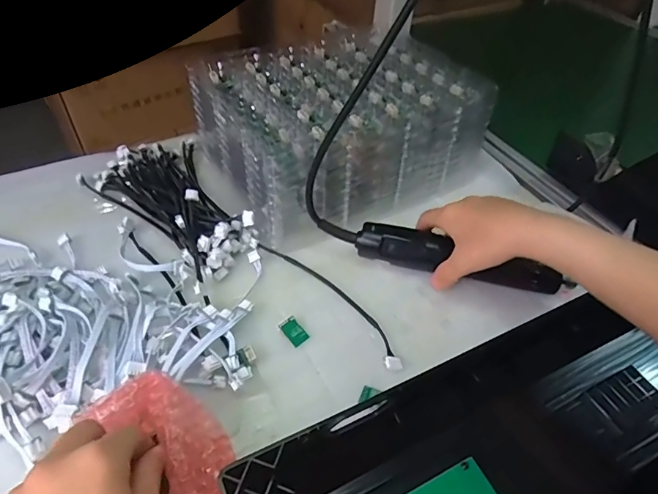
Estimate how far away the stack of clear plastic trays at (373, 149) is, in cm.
55.2
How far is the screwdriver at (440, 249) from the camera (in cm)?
46.7
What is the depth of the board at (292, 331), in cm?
41.7
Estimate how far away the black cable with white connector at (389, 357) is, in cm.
44.7
